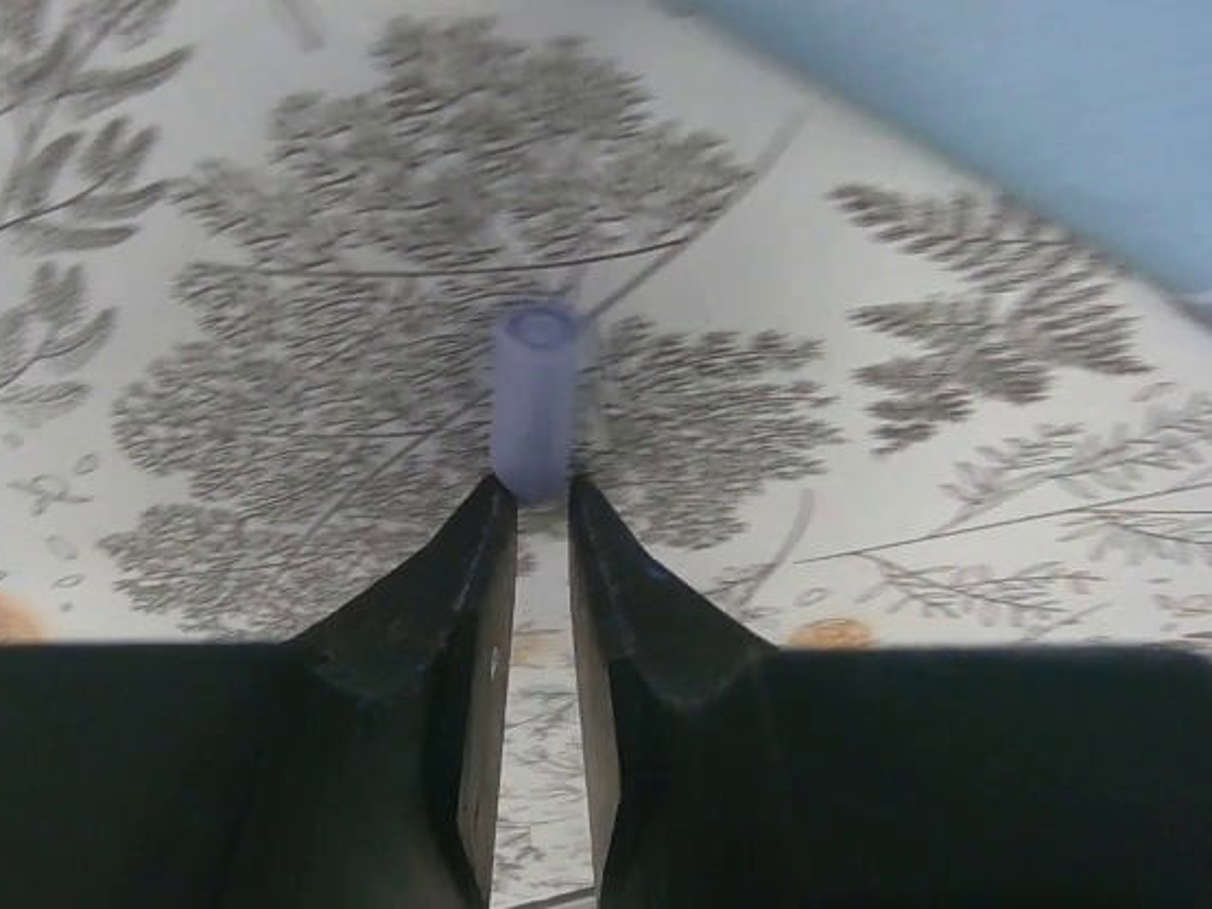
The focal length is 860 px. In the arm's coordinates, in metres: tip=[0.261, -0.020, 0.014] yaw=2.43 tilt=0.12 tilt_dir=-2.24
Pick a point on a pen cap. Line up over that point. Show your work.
Pen cap: at (538, 396)
Spot straight below the gripper: (540, 496)
Offset right in the picture ≈ 0.000 m
Offset up in the picture ≈ 0.028 m
Picture right, in the arm's axes = (cos(yaw), sin(yaw)) = (cos(2.43), sin(2.43)) = (-0.757, 0.653)
Picture up, in the arm's axes = (-sin(yaw), cos(yaw)) = (-0.653, -0.757)
Move = offset right × picture right + offset up × picture up = 0.000 × (-0.757, 0.653) + 0.028 × (-0.653, -0.757) = (-0.018, -0.021) m
Goal = tip + move = (0.261, -0.020) + (-0.018, -0.021) = (0.243, -0.041) m
Distance to move = √((-0.018)² + (-0.021)²) = 0.028 m
Lined up already (within 0.02 m)? 0.028 ≥ 0.02, so no
